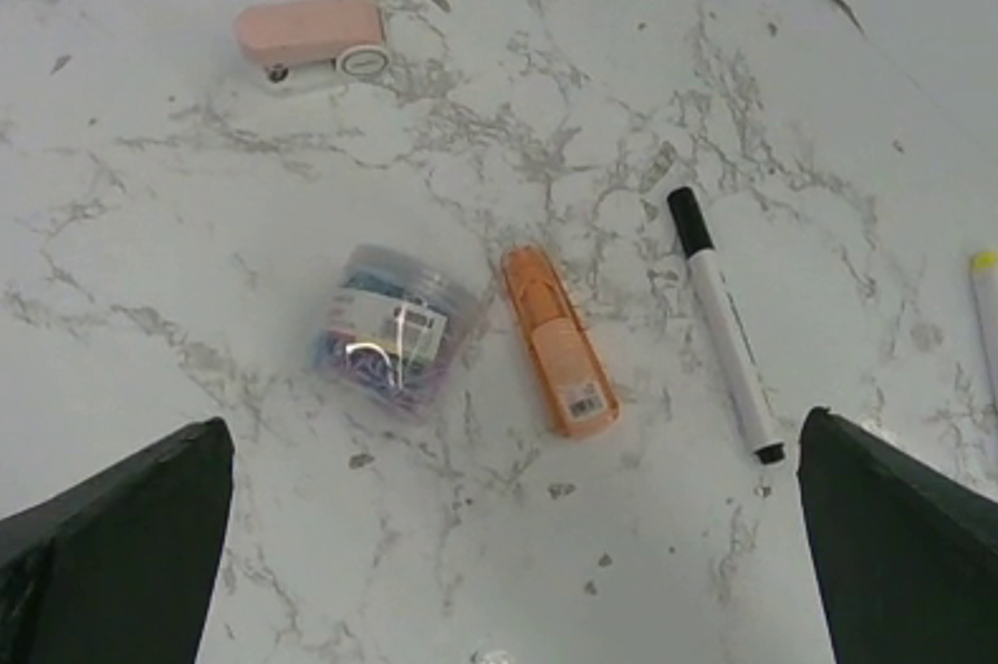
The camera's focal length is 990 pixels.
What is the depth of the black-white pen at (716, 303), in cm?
41.9
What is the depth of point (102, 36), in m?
0.483
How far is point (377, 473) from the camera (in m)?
0.418
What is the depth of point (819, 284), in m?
0.423
